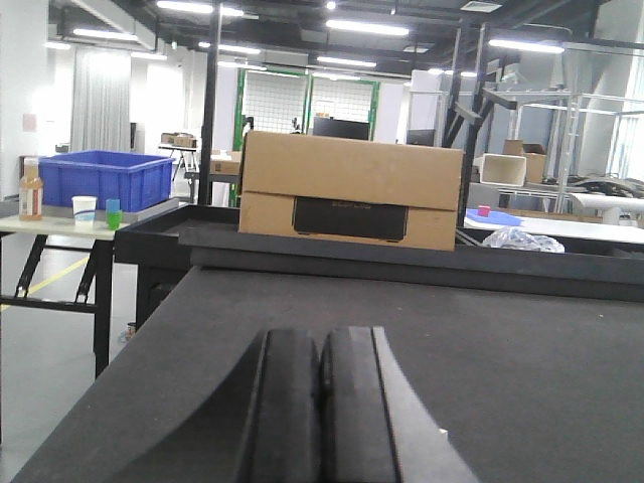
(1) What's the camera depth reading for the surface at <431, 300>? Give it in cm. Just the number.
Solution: 94.3
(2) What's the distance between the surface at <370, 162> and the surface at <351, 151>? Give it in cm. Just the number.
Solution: 4.7
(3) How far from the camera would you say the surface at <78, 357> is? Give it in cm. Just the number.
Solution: 221.0
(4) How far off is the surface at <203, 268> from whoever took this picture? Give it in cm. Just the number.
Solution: 104.8
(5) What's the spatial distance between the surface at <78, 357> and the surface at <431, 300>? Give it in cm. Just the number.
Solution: 184.4
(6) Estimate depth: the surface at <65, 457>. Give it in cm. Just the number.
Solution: 43.1
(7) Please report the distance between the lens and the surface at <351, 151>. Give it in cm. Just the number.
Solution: 104.2
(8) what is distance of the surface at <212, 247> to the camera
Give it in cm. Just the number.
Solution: 102.4
